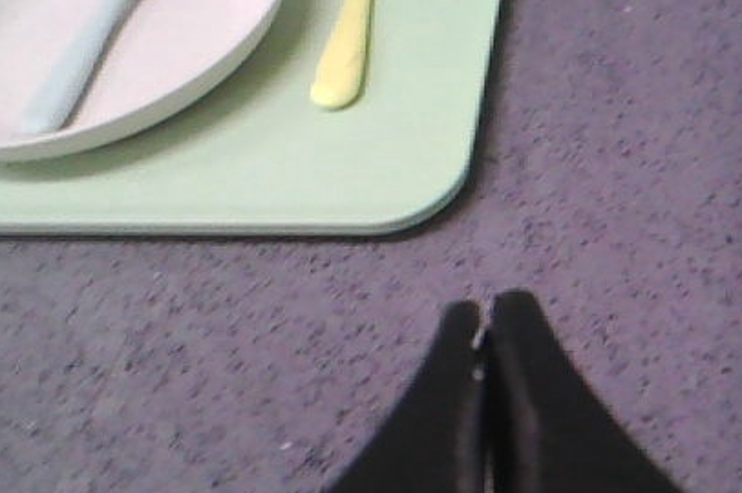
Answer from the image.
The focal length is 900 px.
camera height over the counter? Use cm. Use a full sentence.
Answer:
The lens's height over the counter is 26.1 centimetres.
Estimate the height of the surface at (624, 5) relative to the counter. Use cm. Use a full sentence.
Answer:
Measured up from the counter, the surface at (624, 5) is at 0.0 centimetres.
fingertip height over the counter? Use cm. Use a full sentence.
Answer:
The tool tip's height over the counter is 15.8 centimetres.
